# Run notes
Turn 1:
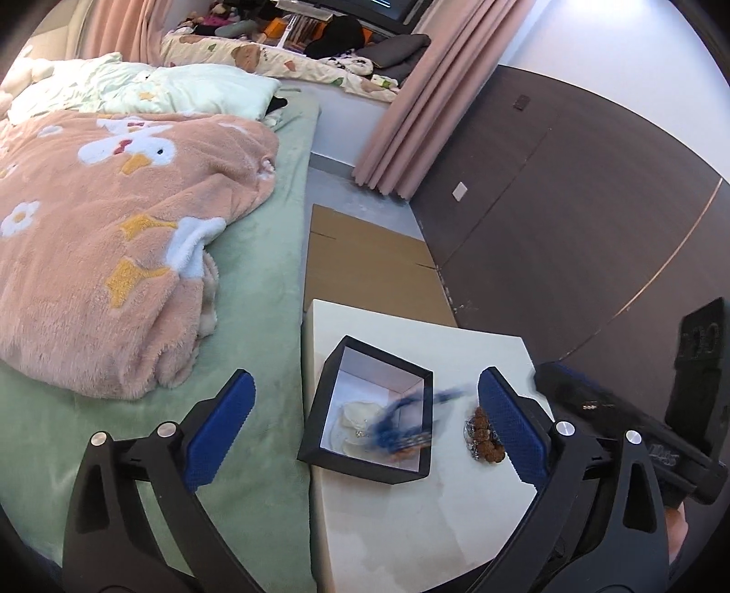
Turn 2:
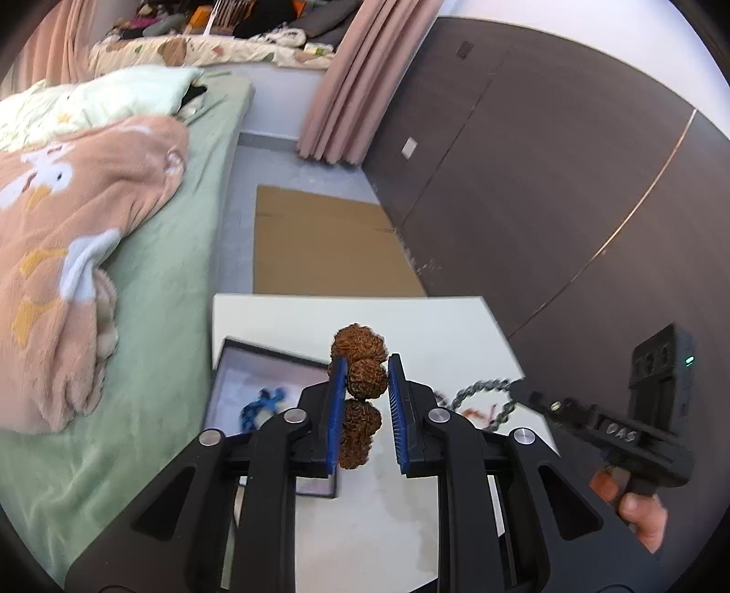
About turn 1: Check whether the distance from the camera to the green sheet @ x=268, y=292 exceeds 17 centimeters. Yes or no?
Yes
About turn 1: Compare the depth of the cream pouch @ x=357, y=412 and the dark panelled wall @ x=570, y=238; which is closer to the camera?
The cream pouch
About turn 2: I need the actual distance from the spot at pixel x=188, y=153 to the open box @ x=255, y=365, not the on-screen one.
50.8 centimeters
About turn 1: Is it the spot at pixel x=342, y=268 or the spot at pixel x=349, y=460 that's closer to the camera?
The spot at pixel x=349, y=460
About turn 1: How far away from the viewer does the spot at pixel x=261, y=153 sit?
46.6 centimeters
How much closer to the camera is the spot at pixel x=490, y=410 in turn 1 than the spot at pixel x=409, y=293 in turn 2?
105.0 centimeters
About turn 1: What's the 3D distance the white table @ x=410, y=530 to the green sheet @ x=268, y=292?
32.5 centimeters
